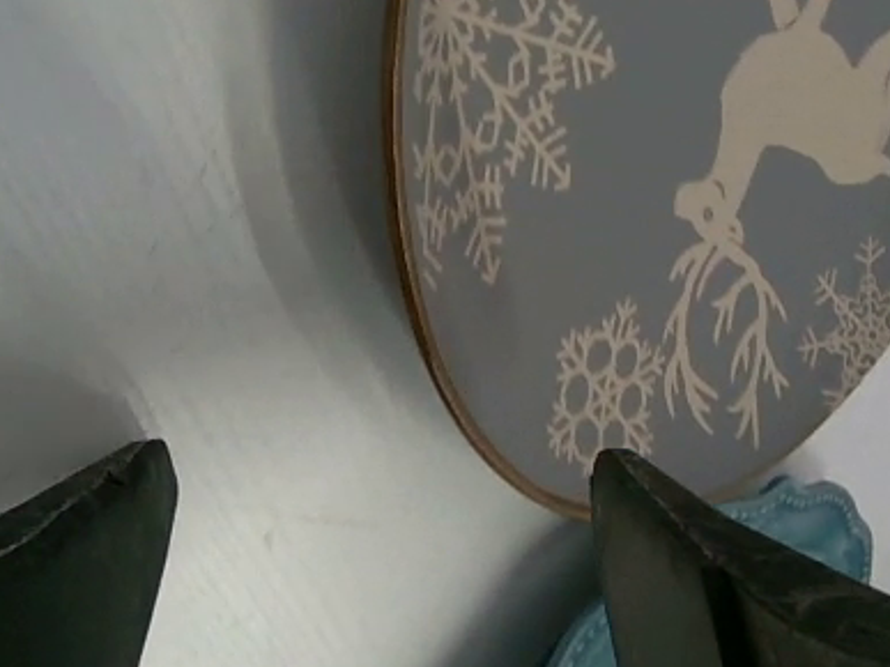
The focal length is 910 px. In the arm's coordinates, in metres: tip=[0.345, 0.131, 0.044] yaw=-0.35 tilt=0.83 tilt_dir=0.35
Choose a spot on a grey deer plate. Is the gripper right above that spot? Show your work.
Grey deer plate: at (750, 104)
Where the gripper would land: (294, 415)
Offset right in the image ≈ 0.124 m
Offset up in the image ≈ 0.048 m
Image right, in the arm's axes = (cos(yaw), sin(yaw)) = (cos(-0.35), sin(-0.35)) = (0.939, -0.343)
Image up, in the arm's axes = (-sin(yaw), cos(yaw)) = (0.343, 0.939)
Move = offset right × image right + offset up × image up = 0.124 × (0.939, -0.343) + 0.048 × (0.343, 0.939) = (0.133, 0.003) m
Goal = tip + move = (0.345, 0.131) + (0.133, 0.003) = (0.478, 0.134) m
Length of the move = √(0.133² + 0.003²) = 0.133 m
Lined up (within 0.02 m)? 0.133 ≥ 0.02, so no
